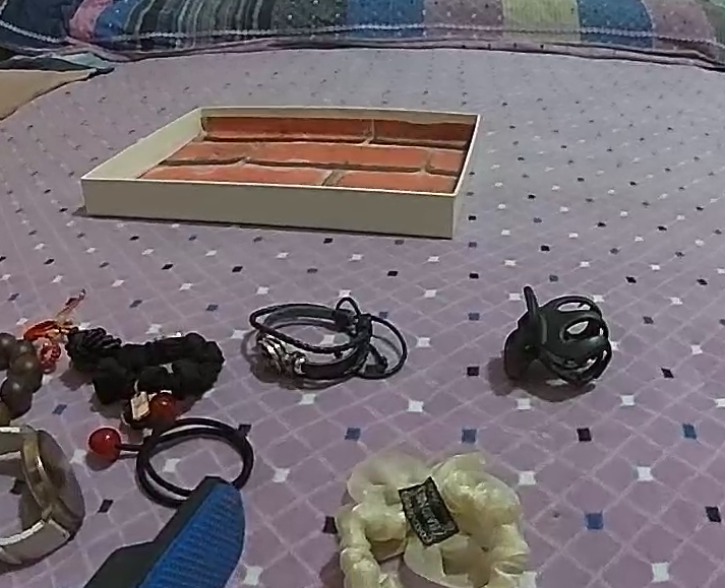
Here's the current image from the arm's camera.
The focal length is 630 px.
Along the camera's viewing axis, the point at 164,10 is 130.6 cm out.
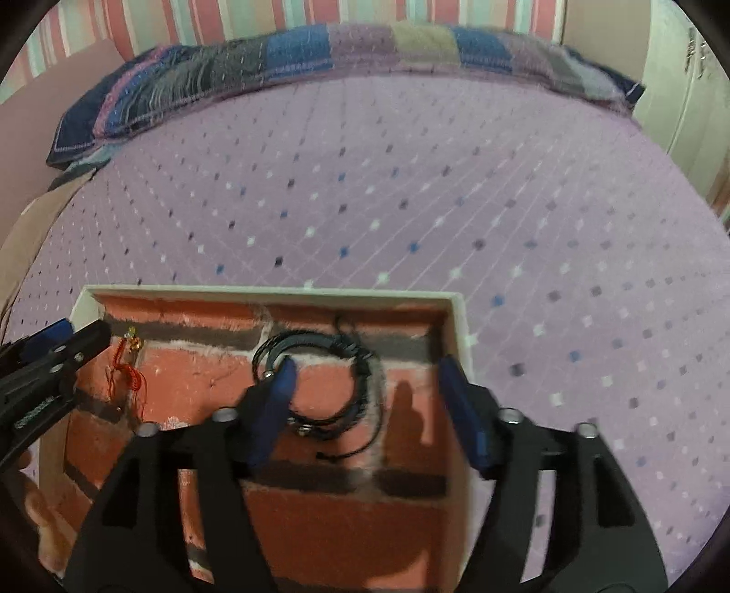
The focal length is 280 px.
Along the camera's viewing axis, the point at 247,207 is 25.6 cm out.
